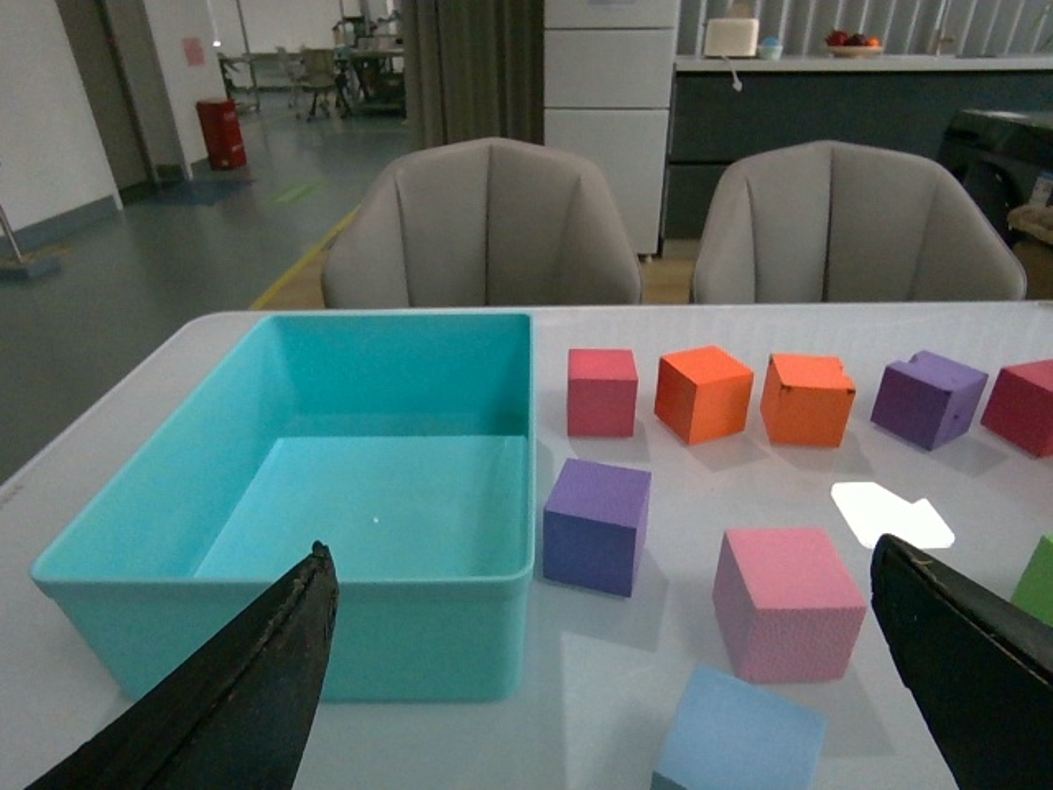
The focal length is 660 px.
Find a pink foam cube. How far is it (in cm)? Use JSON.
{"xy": [792, 608], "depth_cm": 33.4}
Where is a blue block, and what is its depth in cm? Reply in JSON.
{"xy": [736, 736], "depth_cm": 27.7}
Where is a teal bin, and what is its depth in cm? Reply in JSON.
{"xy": [371, 436], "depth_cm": 58.6}
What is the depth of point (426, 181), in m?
0.98
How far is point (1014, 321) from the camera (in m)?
0.81
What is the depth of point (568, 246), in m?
0.98
